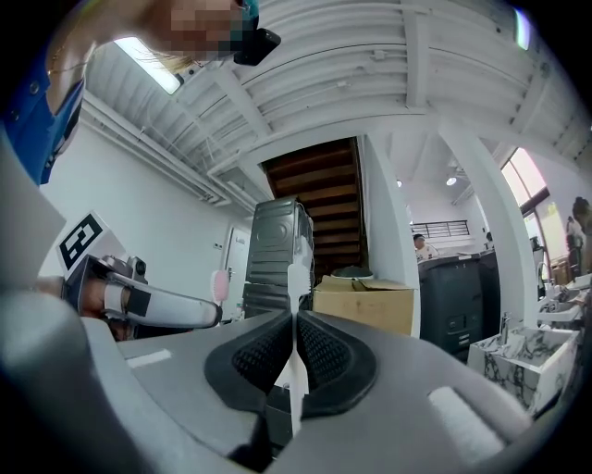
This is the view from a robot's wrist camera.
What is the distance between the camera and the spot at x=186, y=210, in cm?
207.2 cm
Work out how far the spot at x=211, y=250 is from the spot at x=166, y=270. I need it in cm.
90.2 cm
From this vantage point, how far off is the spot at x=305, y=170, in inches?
74.2 in
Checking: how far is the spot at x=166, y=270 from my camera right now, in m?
1.705 m
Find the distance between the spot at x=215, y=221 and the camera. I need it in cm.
261.4 cm
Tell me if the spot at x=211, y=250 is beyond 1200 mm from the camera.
yes
